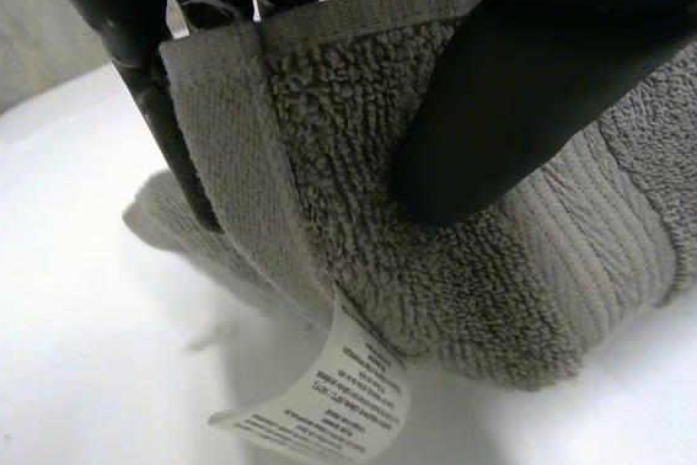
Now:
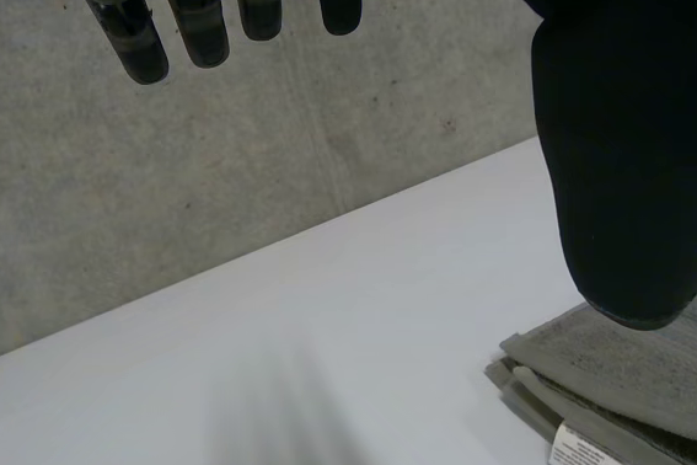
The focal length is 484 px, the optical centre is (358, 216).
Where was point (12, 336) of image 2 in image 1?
[34, 80]
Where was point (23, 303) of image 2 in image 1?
[37, 44]
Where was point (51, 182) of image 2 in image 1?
out of view
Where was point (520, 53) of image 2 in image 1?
out of view
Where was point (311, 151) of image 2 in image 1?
out of view
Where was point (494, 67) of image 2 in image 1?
out of view
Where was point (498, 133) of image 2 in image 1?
out of view
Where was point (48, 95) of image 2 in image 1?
out of view
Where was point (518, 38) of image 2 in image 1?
out of view
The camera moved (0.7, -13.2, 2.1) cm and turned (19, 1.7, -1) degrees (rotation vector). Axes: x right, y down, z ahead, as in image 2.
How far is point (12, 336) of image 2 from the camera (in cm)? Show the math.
In image 1: (34, 80)
Lens distortion: small
Corrected for the turn = (34, 80) rotated by (-19, -1.7, 1) degrees = (27, 237)
Shift in y = 237 − 336 = -99 px
Pixels from centre = 237 − 216 = 21 px
Depth = (focal length × move down − pixels from centre × move ahead) / shift = (484 × (-13.2) − 21 × 2.1) / (-99) = (-6388.8 − 44.1) / (-99) = -6432.9 / (-99) = 65.0 cm
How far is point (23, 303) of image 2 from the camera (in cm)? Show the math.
In image 1: (37, 44)
Lens distortion: small
Corrected for the turn = (37, 44) rotated by (-19, -1.7, 1) degrees = (38, 204)
Shift in y = 204 − 303 = -99 px
Pixels from centre = 204 − 216 = -12 px
Depth = (focal length × move down − pixels from centre × move ahead) / shift = (484 × (-13.2) − (-12) × 2.1) / (-99) = (-6388.8 − (-25.2)) / (-99) = -6363.6 / (-99) = 64.3 cm
